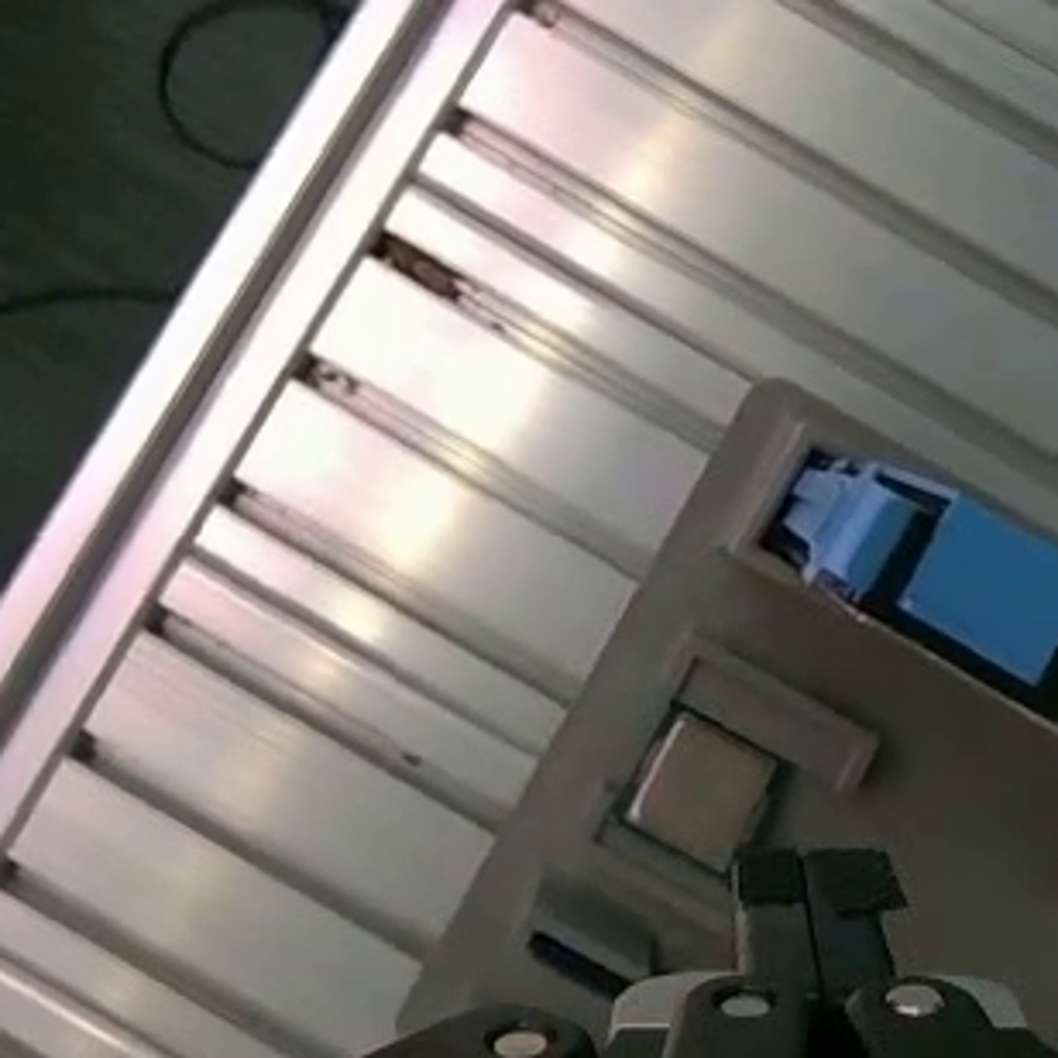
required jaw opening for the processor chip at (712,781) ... 1.3 inches
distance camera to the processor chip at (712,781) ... 14.1 inches
